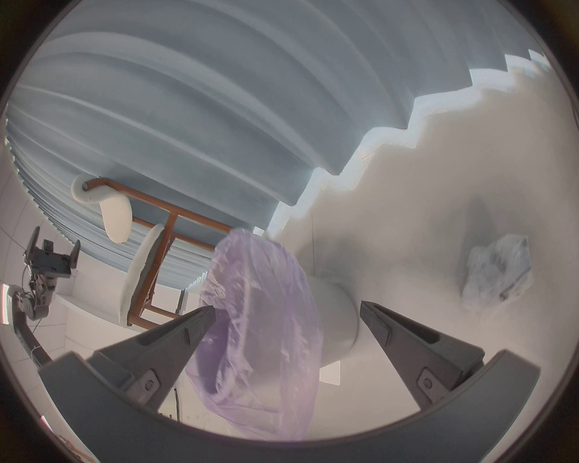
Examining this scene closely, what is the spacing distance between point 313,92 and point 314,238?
38.6 cm

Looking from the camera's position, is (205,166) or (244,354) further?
(205,166)

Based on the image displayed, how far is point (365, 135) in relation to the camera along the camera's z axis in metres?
0.393

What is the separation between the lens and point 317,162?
42.2cm

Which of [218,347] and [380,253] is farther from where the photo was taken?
[380,253]

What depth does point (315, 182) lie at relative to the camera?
537 mm

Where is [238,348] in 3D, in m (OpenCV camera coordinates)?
(-0.042, 0.096, 0.107)

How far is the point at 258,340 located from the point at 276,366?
0.108 ft

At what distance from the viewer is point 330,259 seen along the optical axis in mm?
379

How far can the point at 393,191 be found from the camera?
30.4 centimetres

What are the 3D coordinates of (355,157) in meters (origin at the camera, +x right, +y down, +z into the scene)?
(0.207, -0.231, 0.438)

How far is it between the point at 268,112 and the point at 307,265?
15.50 inches

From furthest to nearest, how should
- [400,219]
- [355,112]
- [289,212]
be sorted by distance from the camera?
[289,212] > [355,112] > [400,219]

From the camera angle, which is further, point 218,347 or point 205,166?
point 205,166

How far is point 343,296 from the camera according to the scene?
11.09 inches

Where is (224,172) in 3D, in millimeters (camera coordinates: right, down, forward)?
(-227, -209, 506)

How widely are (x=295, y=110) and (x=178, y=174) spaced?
1.398ft

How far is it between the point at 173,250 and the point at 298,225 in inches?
35.98

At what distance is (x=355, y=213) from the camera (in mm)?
372

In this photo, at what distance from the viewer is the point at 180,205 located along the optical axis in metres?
0.510

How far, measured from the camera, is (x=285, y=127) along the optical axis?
323 millimetres

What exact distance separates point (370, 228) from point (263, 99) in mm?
365

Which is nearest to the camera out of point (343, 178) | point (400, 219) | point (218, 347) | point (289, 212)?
point (218, 347)
